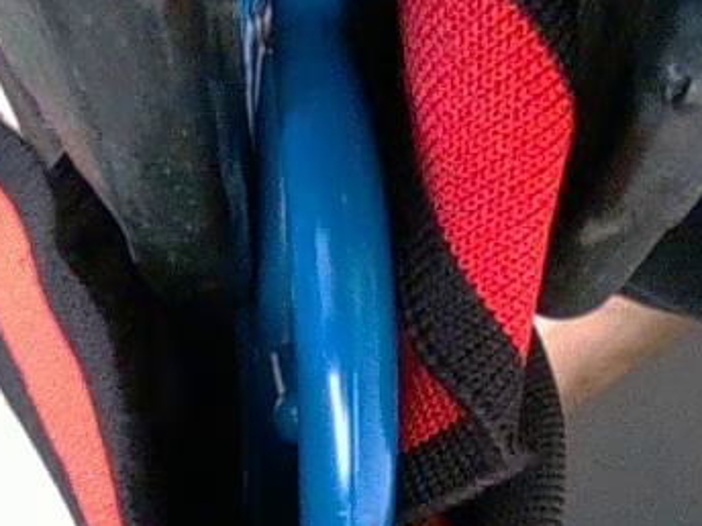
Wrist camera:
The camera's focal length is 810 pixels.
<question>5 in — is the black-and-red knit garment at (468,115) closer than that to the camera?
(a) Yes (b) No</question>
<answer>a</answer>
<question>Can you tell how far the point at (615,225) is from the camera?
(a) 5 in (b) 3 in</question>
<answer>b</answer>
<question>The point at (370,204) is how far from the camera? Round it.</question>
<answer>3 in.</answer>
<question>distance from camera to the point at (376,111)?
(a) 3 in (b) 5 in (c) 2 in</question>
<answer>a</answer>
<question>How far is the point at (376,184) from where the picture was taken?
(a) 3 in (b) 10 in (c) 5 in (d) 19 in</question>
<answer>a</answer>
